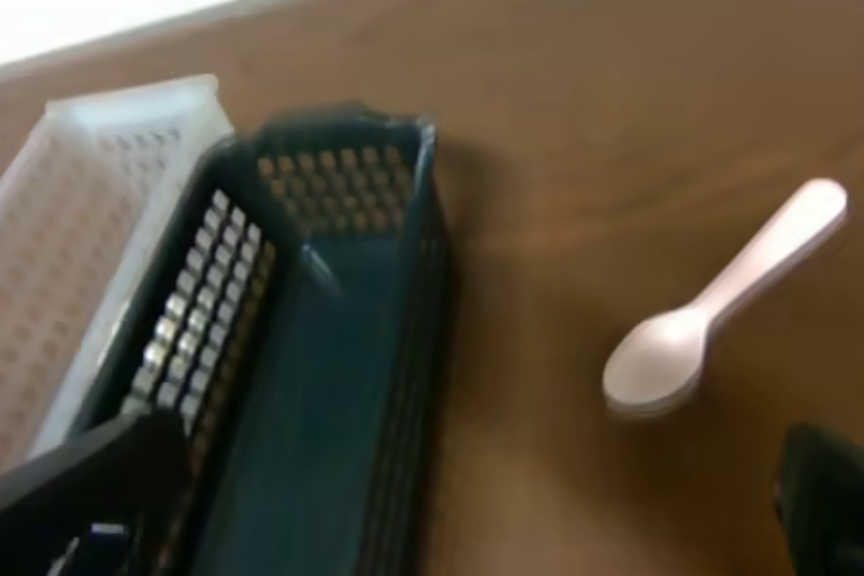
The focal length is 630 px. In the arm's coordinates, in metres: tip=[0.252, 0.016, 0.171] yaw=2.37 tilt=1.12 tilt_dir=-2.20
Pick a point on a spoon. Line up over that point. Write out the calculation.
Spoon: at (714, 306)
Spot straight below the gripper: below the picture
Offset right in the picture ≈ 0.061 m
Offset up in the picture ≈ 0.122 m
Picture right, in the arm's axes = (cos(yaw), sin(yaw)) = (cos(2.37), sin(2.37)) = (-0.717, 0.697)
Picture up, in the arm's axes = (-sin(yaw), cos(yaw)) = (-0.697, -0.717)
Move = offset right × picture right + offset up × picture up = 0.061 × (-0.717, 0.697) + 0.122 × (-0.697, -0.717) = (-0.129, -0.045) m
New position = tip + move = (0.252, 0.016) + (-0.129, -0.045) = (0.123, -0.029) m
Length of the move = √((-0.129)² + (-0.045)²) = 0.137 m
Lined up before the move (within 0.02 m)? 0.137 ≥ 0.02, so no
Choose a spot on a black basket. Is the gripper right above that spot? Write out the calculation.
Black basket: at (310, 333)
Spot straight below the gripper: below the picture
Offset right in the picture ≈ -0.145 m
Offset up in the picture ≈ 0.136 m
Picture right, in the arm's axes = (cos(yaw), sin(yaw)) = (cos(2.37), sin(2.37)) = (-0.717, 0.697)
Picture up, in the arm's axes = (-sin(yaw), cos(yaw)) = (-0.697, -0.717)
Move = offset right × picture right + offset up × picture up = -0.145 × (-0.717, 0.697) + 0.136 × (-0.697, -0.717) = (0.009, -0.199) m
New position = tip + move = (0.252, 0.016) + (0.009, -0.199) = (0.261, -0.183) m
Length of the move = √(0.009² + (-0.199)²) = 0.199 m
Lined up (within 0.02 m)? 0.199 ≥ 0.02, so no
